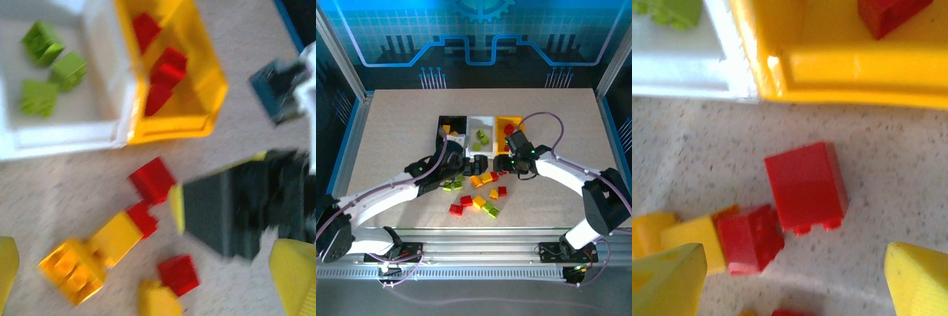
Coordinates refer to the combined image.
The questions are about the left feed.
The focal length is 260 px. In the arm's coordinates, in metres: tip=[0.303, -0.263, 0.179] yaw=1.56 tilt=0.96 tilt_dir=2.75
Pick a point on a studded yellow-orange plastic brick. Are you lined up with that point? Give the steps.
Studded yellow-orange plastic brick: at (70, 270)
Where the gripper would land, going straight down: (62, 257)
Gap right in the picture ~ 0.007 m
Gap up in the picture ~ -0.010 m
Picture right, in the arm's axes = (cos(yaw), sin(yaw)) = (cos(1.56), sin(1.56)) = (0.011, 1.000)
Picture up, in the arm's axes = (-sin(yaw), cos(yaw)) = (-1.000, 0.011)
Move = gap right * picture right + gap up * picture up = 0.007 * (0.011, 1.000) + (-0.010) * (-1.000, 0.011) = (0.010, 0.007) m
Goal = tip + move = (0.303, -0.263) + (0.010, 0.007) = (0.313, -0.256) m
Length of the move = sqrt(0.010**2 + 0.007**2) = 0.012 m
Lined up (within 0.02 m)? 0.012 < 0.02, so yes
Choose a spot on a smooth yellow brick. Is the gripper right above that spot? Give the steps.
Smooth yellow brick: at (116, 237)
Where the gripper would land, going straight down: (62, 257)
Gap right in the picture ~ 0.044 m
Gap up in the picture ~ 0.017 m
Picture right, in the arm's axes = (cos(yaw), sin(yaw)) = (cos(1.56), sin(1.56)) = (0.011, 1.000)
Picture up, in the arm's axes = (-sin(yaw), cos(yaw)) = (-1.000, 0.011)
Move = gap right * picture right + gap up * picture up = 0.044 * (0.011, 1.000) + 0.017 * (-1.000, 0.011) = (-0.017, 0.044) m
Goal = tip + move = (0.303, -0.263) + (-0.017, 0.044) = (0.286, -0.219) m
Length of the move = sqrt((-0.017)**2 + 0.044**2) = 0.047 m
Lined up (within 0.02 m)? 0.047 >= 0.02, so no
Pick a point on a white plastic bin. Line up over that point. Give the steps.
White plastic bin: at (54, 141)
Where the gripper would land, going straight down: (62, 257)
Gap right in the picture ~ -0.021 m
Gap up in the picture ~ 0.096 m
Picture right, in the arm's axes = (cos(yaw), sin(yaw)) = (cos(1.56), sin(1.56)) = (0.011, 1.000)
Picture up, in the arm's axes = (-sin(yaw), cos(yaw)) = (-1.000, 0.011)
Move = gap right * picture right + gap up * picture up = -0.021 * (0.011, 1.000) + 0.096 * (-1.000, 0.011) = (-0.096, -0.020) m
Goal = tip + move = (0.303, -0.263) + (-0.096, -0.020) = (0.207, -0.283) m
Length of the move = sqrt((-0.096)**2 + (-0.020)**2) = 0.098 m
Lined up before the move (within 0.02 m)? 0.098 >= 0.02, so no
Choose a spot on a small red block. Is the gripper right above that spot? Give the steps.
Small red block: at (143, 217)
Where the gripper would land, going straight down: (62, 257)
Gap right in the picture ~ 0.071 m
Gap up in the picture ~ 0.037 m
Picture right, in the arm's axes = (cos(yaw), sin(yaw)) = (cos(1.56), sin(1.56)) = (0.011, 1.000)
Picture up, in the arm's axes = (-sin(yaw), cos(yaw)) = (-1.000, 0.011)
Move = gap right * picture right + gap up * picture up = 0.071 * (0.011, 1.000) + 0.037 * (-1.000, 0.011) = (-0.036, 0.071) m
Goal = tip + move = (0.303, -0.263) + (-0.036, 0.071) = (0.267, -0.192) m
Length of the move = sqrt((-0.036)**2 + 0.071**2) = 0.080 m
Lined up (within 0.02 m)? 0.080 >= 0.02, so no
